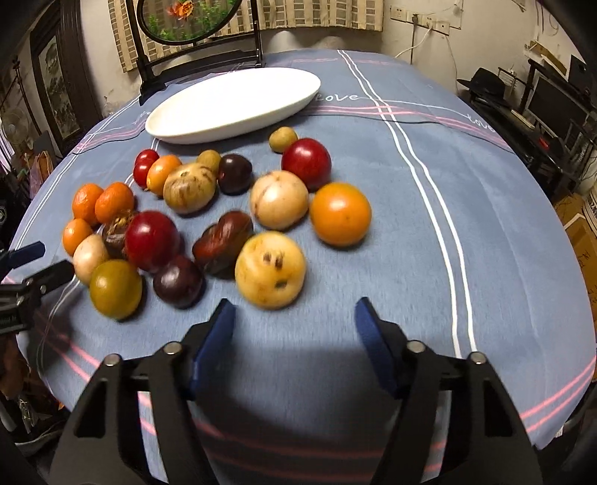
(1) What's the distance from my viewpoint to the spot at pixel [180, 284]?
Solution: Approximately 115 mm.
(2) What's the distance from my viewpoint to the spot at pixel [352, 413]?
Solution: Approximately 87 mm.
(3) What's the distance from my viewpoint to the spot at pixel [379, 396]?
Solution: Approximately 90 mm.
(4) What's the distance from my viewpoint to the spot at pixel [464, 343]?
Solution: Approximately 98 mm.
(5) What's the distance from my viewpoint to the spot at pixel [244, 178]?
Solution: Approximately 173 mm.
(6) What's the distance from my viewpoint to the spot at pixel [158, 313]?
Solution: Approximately 122 mm.
